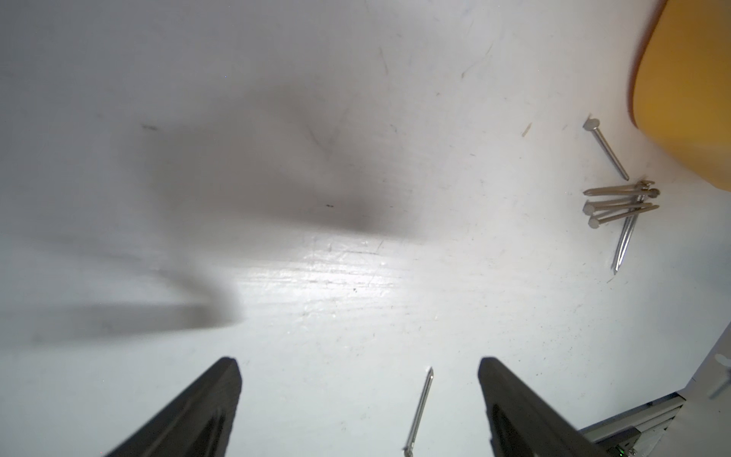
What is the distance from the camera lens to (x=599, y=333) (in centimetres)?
25.8

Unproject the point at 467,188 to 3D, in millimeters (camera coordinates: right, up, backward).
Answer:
(55, 17, -133)

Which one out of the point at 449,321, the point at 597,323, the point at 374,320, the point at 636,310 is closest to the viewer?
the point at 374,320

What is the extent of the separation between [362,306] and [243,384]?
6.6 cm

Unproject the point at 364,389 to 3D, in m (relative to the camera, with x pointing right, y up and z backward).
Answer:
(0.002, -0.094, -0.155)

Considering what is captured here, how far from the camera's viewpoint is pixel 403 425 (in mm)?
182

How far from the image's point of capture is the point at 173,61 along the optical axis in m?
0.08

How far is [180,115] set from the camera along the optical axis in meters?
0.08

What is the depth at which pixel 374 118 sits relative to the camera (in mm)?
104

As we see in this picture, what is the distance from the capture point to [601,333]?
0.26 m

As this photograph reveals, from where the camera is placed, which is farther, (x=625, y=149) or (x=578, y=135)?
(x=625, y=149)

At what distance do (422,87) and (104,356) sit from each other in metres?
0.16

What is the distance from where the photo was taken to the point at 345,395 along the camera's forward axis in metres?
0.15

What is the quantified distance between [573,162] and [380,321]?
0.15m

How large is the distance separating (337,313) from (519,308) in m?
0.14

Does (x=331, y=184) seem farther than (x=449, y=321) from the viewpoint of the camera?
No

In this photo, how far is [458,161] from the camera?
0.13m

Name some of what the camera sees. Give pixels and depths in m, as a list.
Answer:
- lone nail (421, 411): 0.184 m
